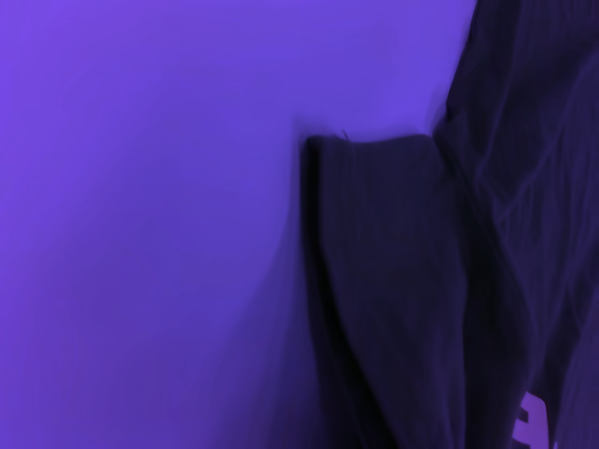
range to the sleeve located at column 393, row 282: 219 millimeters
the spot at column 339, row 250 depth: 194 millimeters
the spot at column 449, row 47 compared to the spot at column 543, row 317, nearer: the spot at column 449, row 47
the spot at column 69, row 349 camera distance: 121 millimeters
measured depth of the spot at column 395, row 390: 209 millimeters
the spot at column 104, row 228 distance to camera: 127 millimeters
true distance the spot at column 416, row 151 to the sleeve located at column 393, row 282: 59 millimeters
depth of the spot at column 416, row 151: 240 millimeters
